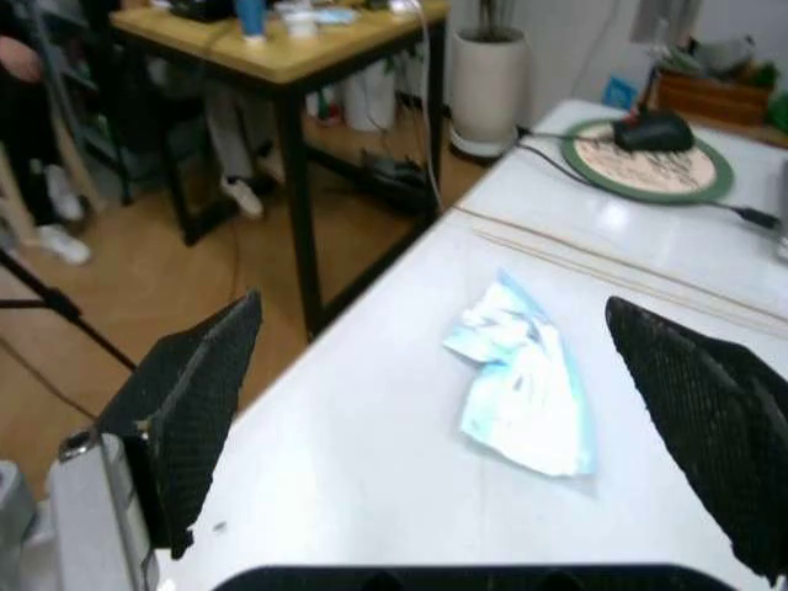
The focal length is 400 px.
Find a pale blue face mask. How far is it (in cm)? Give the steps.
Pixel: (526, 411)
Opposite edges: (496, 281), (534, 469)
Span in pixels = √((534 - 496)² + (469 - 281)²) = 192 px
Real span ≈ 15.6 cm
Depth = focal length × real span / span in pixels = 400 × 15.6 / 192 = 32.5 cm
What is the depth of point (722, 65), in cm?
160.1
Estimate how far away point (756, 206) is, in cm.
47.1
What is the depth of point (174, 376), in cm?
8.1
